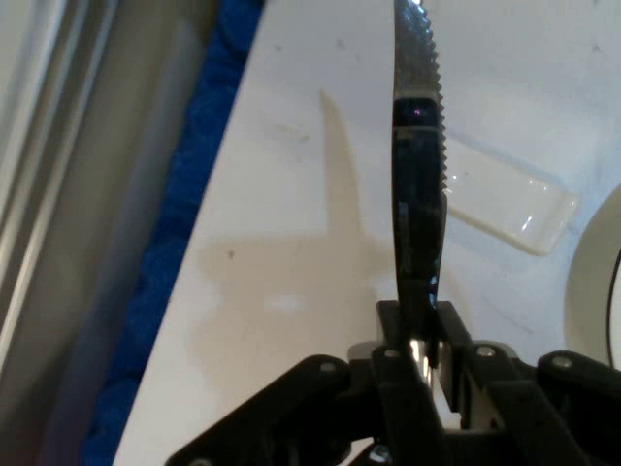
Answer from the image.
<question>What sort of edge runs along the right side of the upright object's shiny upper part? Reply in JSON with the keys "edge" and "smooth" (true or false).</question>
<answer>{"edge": "toothed", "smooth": false}</answer>
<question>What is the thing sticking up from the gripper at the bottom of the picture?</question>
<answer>A serrated knife</answer>
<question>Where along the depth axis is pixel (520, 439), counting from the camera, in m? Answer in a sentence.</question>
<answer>I'd say 0.098 m.</answer>
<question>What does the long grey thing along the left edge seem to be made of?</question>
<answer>It looks like it's made of metal.</answer>
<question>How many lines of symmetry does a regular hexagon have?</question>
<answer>A regular hexagon has six lines of symmetry.</answer>
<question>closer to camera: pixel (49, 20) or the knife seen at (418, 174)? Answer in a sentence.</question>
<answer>It's the knife seen at (418, 174).</answer>
